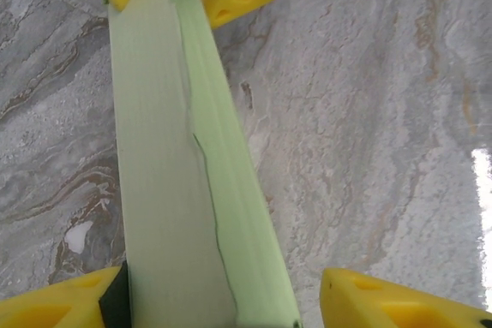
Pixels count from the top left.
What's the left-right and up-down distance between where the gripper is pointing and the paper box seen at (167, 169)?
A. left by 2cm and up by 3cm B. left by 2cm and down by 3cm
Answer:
A
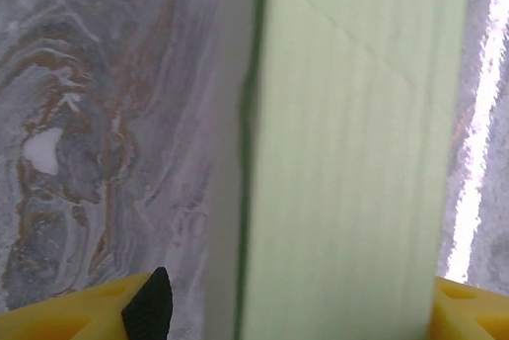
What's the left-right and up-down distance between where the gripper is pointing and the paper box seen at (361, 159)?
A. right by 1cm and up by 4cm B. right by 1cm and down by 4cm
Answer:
A
